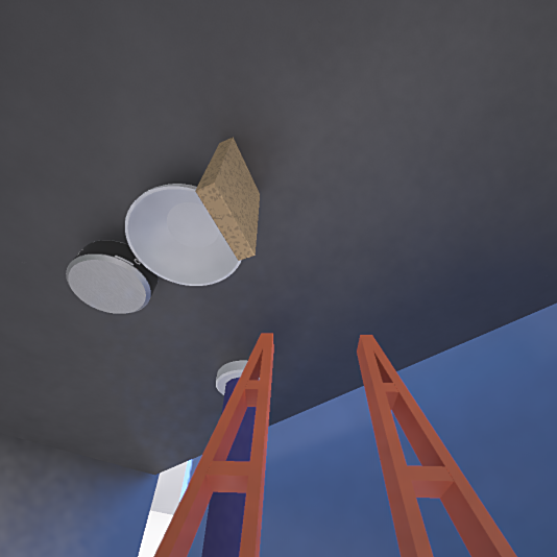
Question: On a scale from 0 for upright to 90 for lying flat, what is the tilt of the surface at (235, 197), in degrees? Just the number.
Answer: 0

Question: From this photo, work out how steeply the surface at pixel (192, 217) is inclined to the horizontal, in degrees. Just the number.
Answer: 0

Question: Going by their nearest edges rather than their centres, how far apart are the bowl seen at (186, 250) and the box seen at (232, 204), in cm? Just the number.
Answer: 1

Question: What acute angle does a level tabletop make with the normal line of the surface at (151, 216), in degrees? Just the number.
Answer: 53

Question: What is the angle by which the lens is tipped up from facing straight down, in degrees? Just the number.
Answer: 39

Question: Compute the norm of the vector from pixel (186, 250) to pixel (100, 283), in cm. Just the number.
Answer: 9

